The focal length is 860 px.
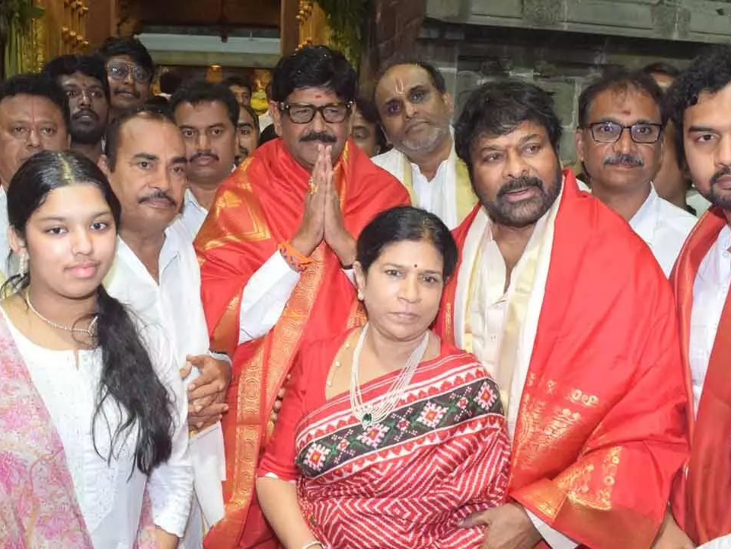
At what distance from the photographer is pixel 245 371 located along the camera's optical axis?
111 inches

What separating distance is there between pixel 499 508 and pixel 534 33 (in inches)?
184

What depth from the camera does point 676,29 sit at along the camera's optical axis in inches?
255

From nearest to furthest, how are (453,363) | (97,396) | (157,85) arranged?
(97,396) → (453,363) → (157,85)

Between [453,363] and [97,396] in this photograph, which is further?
[453,363]

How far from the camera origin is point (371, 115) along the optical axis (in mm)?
4829

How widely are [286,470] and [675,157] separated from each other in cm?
219

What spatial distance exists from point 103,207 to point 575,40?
5142mm

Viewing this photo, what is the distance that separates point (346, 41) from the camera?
25.6 ft

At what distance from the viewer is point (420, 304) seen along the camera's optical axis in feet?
7.27

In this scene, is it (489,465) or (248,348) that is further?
(248,348)

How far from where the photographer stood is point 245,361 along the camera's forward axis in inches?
115

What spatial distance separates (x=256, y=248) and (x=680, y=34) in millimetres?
4739

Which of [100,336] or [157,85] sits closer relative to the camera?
[100,336]

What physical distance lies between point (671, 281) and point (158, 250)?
160 cm

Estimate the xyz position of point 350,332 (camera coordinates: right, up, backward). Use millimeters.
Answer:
(-42, -161, -2413)

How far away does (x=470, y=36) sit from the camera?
20.2ft

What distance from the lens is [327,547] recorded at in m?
2.21

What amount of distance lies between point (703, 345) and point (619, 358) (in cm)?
25

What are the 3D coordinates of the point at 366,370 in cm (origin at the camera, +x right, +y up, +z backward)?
(0, -26, -229)

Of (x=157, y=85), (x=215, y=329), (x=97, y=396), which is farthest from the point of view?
(x=157, y=85)

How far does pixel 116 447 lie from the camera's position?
1.92 meters

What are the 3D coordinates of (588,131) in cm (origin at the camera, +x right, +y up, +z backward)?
(82, 52, -321)
